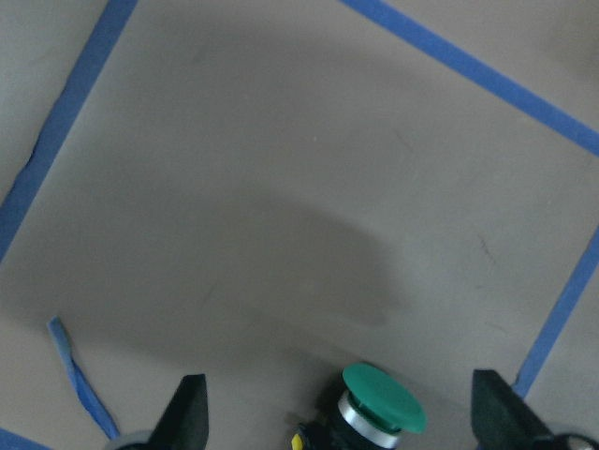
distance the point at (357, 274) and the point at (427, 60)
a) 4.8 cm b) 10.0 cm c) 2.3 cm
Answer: b
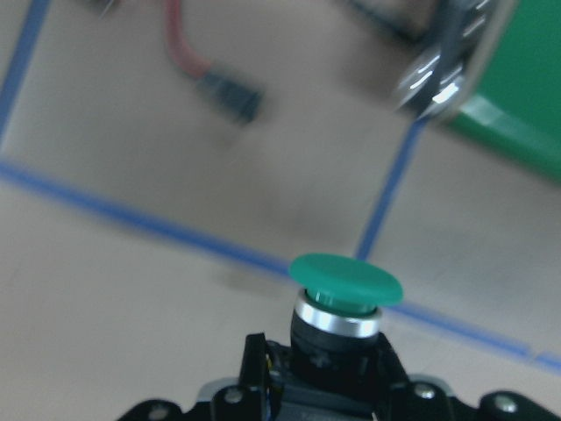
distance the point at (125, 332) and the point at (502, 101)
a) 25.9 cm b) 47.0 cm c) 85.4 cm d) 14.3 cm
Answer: a
